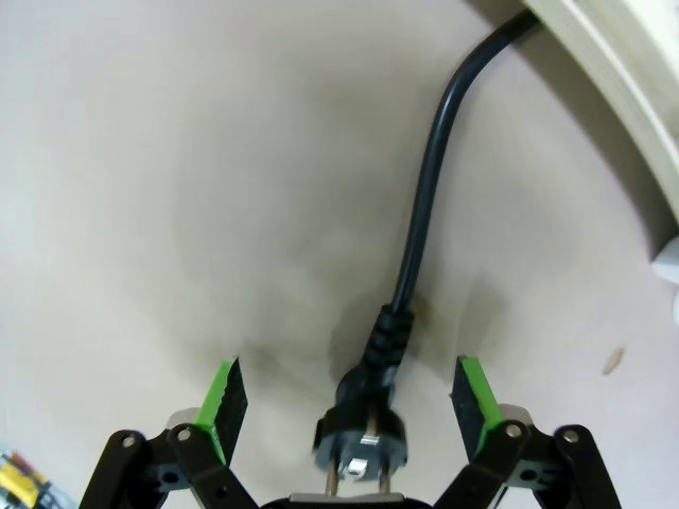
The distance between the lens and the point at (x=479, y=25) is 108 millimetres.
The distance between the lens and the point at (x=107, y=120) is 124 millimetres.
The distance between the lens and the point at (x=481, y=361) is 153 millimetres.
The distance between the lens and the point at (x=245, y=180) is 132 millimetres.
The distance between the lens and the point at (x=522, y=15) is 102 millimetres.
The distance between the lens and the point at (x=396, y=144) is 125 millimetres.
